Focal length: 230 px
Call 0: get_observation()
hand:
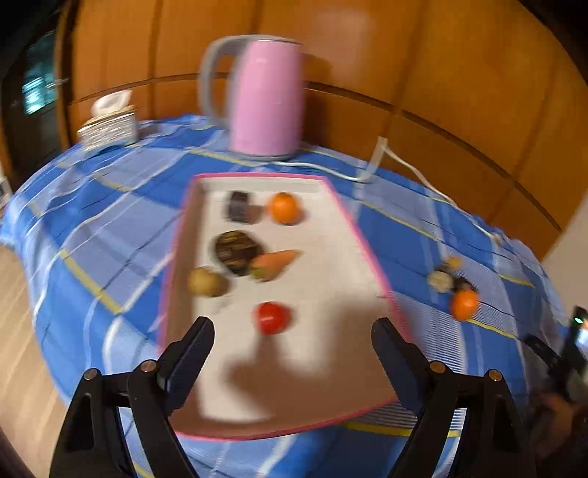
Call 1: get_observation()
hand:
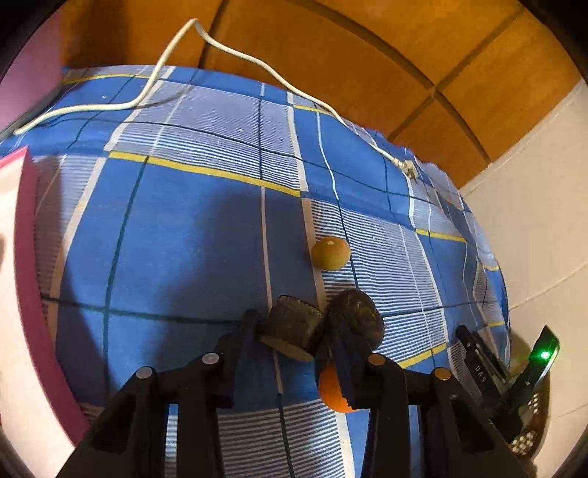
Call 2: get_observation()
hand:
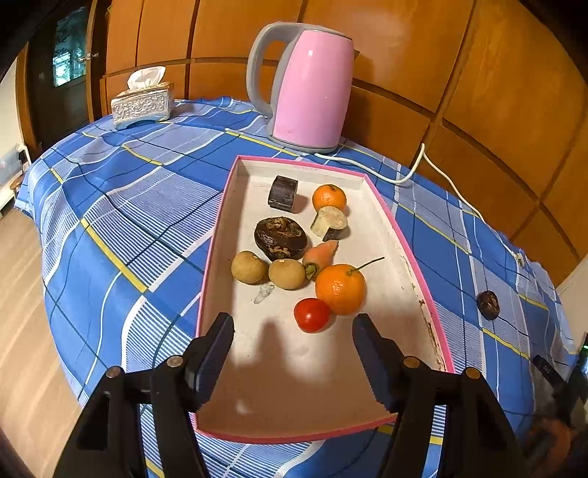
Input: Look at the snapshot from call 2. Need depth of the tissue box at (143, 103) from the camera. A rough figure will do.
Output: 0.38 m.
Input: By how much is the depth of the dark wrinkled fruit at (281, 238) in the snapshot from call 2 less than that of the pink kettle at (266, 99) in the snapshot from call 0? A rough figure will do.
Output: 0.12 m.
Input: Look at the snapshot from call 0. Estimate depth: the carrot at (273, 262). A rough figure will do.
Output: 0.21 m.
